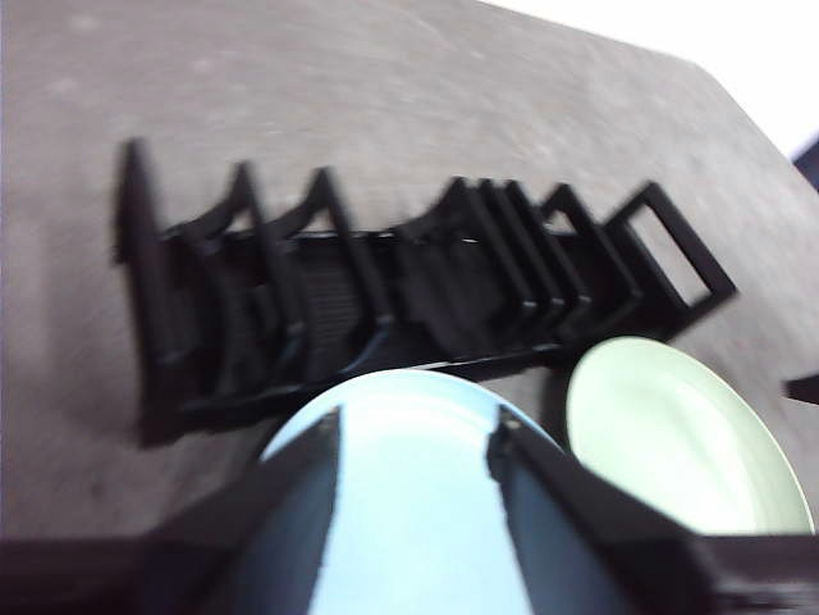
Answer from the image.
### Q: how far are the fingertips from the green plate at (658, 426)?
roughly 34.4 cm

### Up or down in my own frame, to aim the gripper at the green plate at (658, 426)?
down

